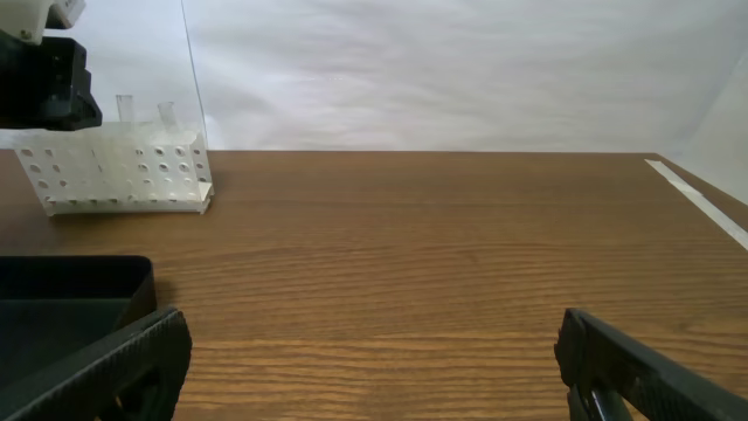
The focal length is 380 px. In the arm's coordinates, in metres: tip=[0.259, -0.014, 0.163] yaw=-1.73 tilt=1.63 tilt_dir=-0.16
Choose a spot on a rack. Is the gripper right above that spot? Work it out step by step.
Rack: at (117, 170)
Where the gripper would land: below the image
Gap right in the image: about -0.301 m
Gap up in the image: about 0.296 m
Image right, in the arm's axes = (cos(yaw), sin(yaw)) = (cos(-1.73), sin(-1.73)) = (-0.159, -0.987)
Image up, in the arm's axes = (-sin(yaw), cos(yaw)) = (0.987, -0.159)
Move = gap right * image right + gap up * image up = -0.301 * (-0.159, -0.987) + 0.296 * (0.987, -0.159) = (0.340, 0.250) m
New position = tip + move = (0.259, -0.014) + (0.340, 0.250) = (0.599, 0.236) m
Length of the move = sqrt(0.340^2 + 0.250^2) = 0.422 m
Lined up (within 0.02 m)? 0.422 >= 0.02, so no
